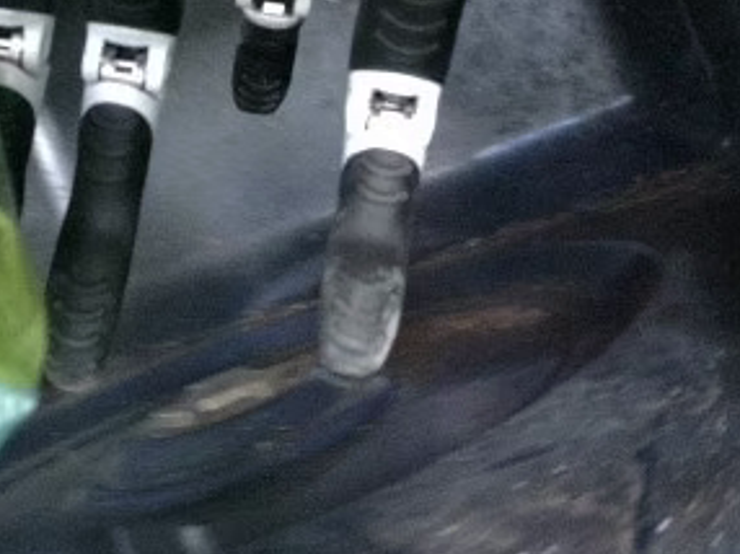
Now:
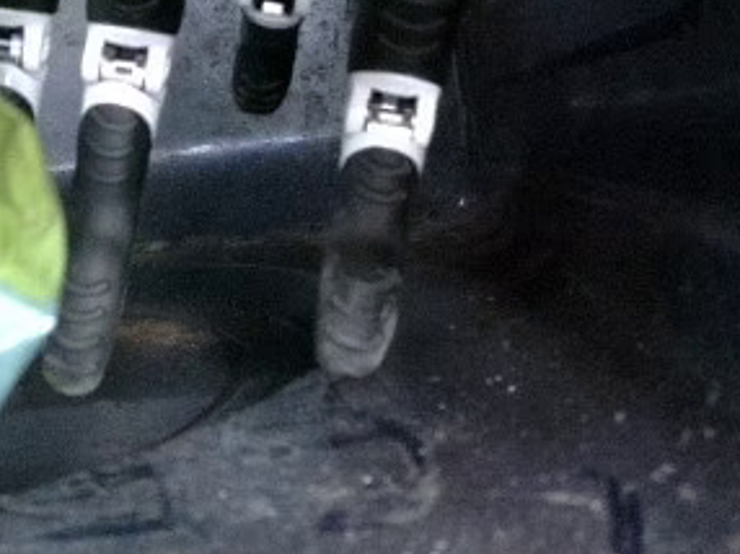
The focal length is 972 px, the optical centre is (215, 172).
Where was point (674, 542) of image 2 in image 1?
out of view
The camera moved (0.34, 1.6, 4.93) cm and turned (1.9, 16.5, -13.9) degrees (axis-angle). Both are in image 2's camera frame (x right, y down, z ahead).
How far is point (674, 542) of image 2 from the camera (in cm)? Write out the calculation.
In image 1: out of view, so can't triangulate
Depth by eye ≈ 5.6 cm
